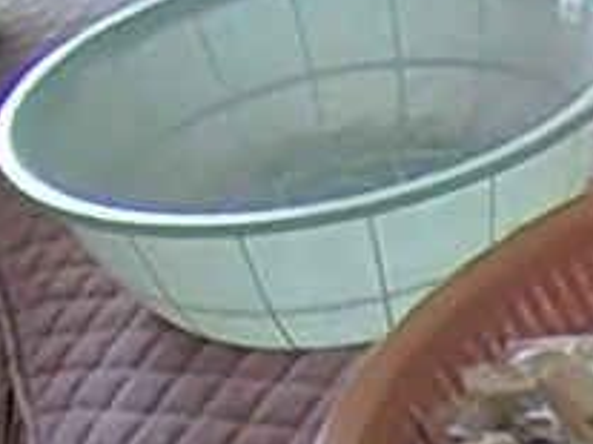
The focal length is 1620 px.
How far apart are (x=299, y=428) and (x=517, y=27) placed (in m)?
0.327

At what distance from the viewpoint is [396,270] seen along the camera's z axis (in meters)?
0.729

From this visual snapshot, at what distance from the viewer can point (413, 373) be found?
26.53 inches

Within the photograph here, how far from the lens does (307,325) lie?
0.771 metres

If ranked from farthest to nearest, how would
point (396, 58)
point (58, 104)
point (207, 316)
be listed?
point (396, 58), point (58, 104), point (207, 316)

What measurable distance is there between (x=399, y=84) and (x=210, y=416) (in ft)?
0.898

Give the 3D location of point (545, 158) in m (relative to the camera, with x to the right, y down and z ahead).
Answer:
(0.112, -0.029, 0.724)

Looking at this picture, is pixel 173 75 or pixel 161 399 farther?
pixel 173 75

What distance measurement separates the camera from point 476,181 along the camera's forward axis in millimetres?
714

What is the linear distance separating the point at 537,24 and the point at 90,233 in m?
0.346

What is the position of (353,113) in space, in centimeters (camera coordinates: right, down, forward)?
(3.4, -6.4, 96.5)

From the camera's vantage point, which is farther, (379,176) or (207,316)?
(379,176)

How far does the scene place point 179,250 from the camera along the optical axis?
72.7 centimetres

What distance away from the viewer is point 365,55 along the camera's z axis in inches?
38.13

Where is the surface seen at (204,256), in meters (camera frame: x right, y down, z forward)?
(-0.040, 0.015, 0.727)

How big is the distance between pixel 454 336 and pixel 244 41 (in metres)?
0.338

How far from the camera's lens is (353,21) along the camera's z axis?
3.177 ft

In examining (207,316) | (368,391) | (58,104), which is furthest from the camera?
(58,104)

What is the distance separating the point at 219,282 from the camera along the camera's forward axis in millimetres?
744

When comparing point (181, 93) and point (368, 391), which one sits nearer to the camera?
point (368, 391)

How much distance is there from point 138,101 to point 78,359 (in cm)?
15.2

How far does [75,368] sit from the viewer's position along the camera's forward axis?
869 millimetres

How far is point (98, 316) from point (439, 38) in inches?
10.13
